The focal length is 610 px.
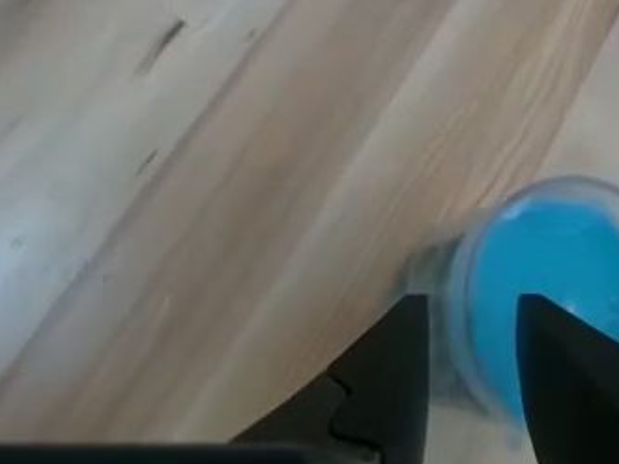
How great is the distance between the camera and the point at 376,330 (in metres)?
0.09

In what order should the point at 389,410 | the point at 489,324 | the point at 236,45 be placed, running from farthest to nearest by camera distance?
the point at 236,45
the point at 489,324
the point at 389,410

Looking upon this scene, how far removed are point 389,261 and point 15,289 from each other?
0.08 meters

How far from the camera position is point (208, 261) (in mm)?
138

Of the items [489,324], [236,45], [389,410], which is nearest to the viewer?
[389,410]

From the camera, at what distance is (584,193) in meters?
0.16

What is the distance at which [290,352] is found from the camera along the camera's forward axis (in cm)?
13.8

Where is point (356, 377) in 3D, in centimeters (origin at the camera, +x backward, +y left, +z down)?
(-7.3, -0.6, 1.7)

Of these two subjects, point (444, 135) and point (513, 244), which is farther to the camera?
point (444, 135)

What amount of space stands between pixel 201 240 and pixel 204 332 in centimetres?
2.0

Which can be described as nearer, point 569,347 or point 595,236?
point 569,347

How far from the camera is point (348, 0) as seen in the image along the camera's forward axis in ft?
0.51

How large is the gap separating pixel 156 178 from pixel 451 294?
2.78 inches

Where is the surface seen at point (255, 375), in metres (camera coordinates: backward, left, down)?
(-0.136, 0.011, 0.031)

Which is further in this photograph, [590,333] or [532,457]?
[532,457]

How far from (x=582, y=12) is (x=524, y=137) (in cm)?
4.8

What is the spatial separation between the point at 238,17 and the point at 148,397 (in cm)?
8.7

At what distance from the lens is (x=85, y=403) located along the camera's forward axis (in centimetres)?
12.9

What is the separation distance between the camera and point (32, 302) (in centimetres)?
13.0

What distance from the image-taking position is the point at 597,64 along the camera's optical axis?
0.548ft

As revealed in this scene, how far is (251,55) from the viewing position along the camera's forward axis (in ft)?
0.48

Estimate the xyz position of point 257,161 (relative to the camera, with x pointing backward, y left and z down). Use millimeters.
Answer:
(-143, 11, -16)
